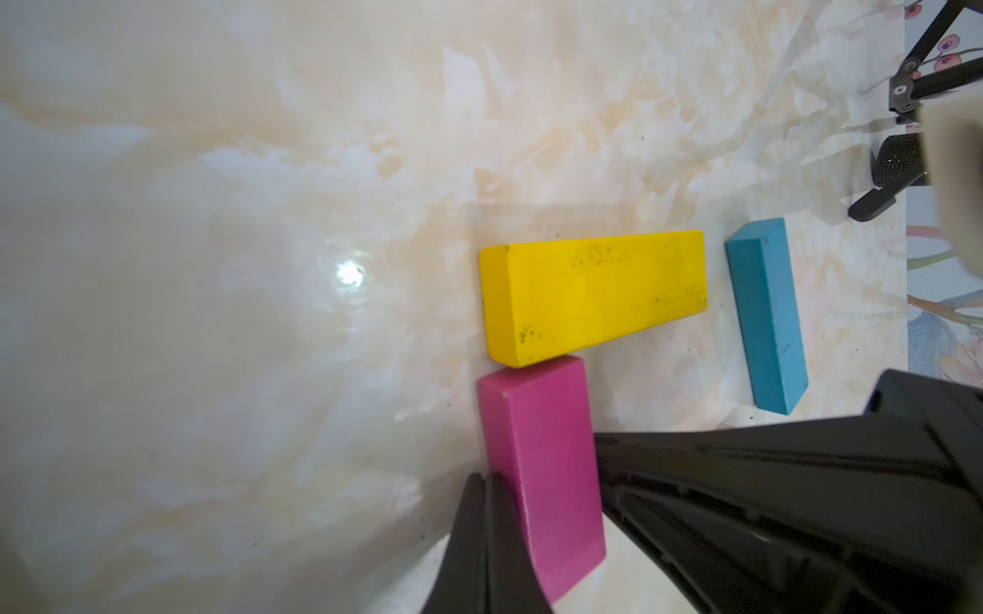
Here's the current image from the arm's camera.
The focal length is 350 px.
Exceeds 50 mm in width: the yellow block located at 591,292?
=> No.
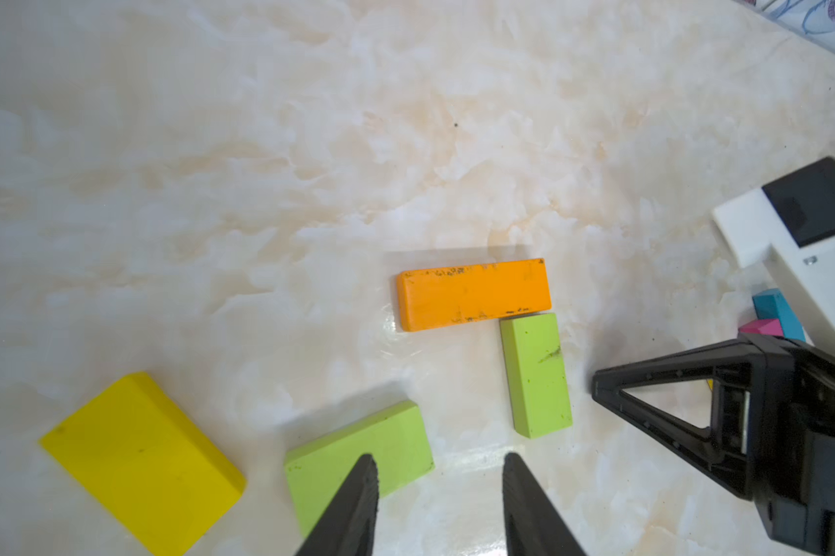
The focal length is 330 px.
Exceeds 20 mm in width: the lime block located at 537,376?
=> Yes.
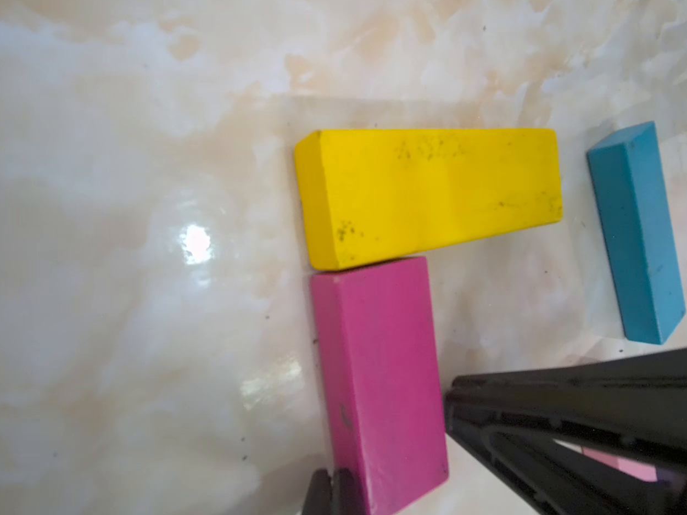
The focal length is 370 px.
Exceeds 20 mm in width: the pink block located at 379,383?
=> Yes.
